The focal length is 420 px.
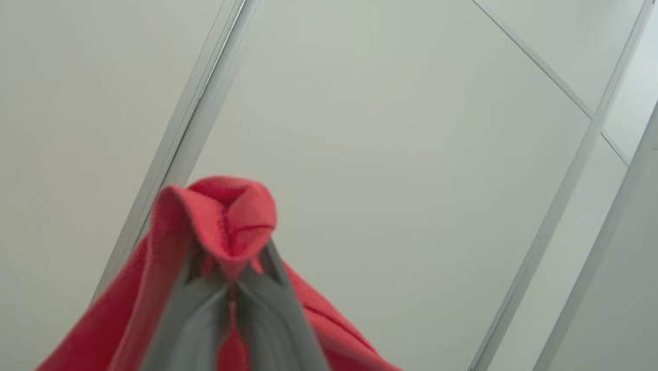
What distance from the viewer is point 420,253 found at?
3.426 ft

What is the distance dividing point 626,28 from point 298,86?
1033 mm

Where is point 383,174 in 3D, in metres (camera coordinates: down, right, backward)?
(-0.022, 0.110, -0.928)

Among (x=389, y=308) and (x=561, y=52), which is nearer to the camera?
(x=389, y=308)

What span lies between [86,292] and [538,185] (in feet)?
3.71

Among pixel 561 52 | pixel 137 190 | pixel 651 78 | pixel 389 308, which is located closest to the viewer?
pixel 137 190

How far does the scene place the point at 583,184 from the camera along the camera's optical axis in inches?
49.66

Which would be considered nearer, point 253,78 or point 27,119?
point 27,119

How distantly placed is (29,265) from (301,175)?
48.9 centimetres

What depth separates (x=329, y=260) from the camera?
0.90 metres

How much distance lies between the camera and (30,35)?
501 millimetres

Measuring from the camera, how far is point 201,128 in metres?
0.68

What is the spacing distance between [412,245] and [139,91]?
2.263ft

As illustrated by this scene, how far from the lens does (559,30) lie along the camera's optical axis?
1127 millimetres

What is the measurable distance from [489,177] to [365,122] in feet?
1.33

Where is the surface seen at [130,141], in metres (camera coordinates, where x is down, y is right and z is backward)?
(-0.068, -0.305, -0.611)

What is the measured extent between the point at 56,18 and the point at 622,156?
55.52 inches

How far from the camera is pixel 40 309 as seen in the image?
57.7 centimetres

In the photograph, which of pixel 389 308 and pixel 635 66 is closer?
pixel 389 308

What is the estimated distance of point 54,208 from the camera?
56.2 centimetres

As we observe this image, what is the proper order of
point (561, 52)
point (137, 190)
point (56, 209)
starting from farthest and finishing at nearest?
1. point (561, 52)
2. point (137, 190)
3. point (56, 209)

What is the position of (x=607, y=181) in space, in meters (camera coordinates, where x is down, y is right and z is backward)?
(-0.010, 0.747, -1.301)

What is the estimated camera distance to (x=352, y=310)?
968 millimetres
